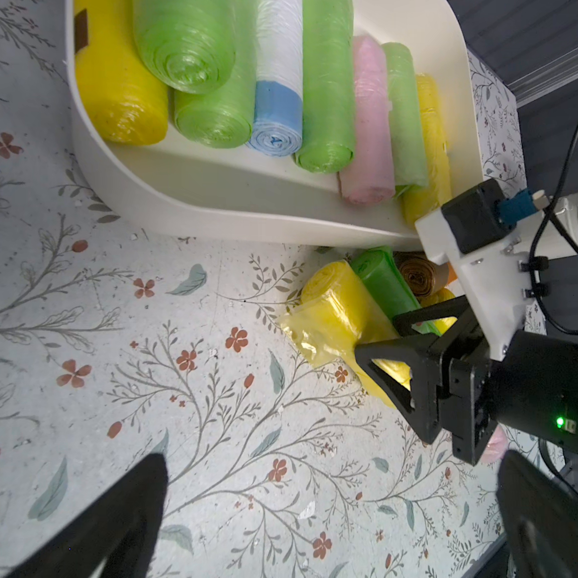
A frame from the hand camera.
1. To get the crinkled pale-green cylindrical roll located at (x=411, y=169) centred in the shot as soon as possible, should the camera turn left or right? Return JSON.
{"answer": "right"}
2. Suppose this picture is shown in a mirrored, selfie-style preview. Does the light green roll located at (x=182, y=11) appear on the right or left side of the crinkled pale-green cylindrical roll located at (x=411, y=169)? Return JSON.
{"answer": "right"}
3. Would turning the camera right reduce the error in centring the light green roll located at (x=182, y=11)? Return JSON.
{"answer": "no"}
